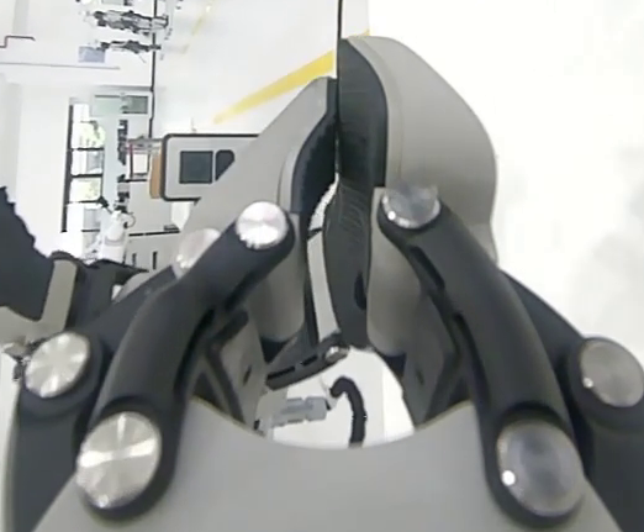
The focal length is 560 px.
Input: If you measured straight from pixel (x=180, y=284) to pixel (x=252, y=278) with a ruler, what would you get? Give it in centimetres. Just the number.
Output: 1.0
Input: Based on this photo, what's the distance between pixel (x=623, y=135) and pixel (x=244, y=74)? Give it in centimetres. Just the number.
Output: 385.4
Input: Quick sanity check: pixel (x=252, y=278) more than 20 cm out from the camera?
Output: no
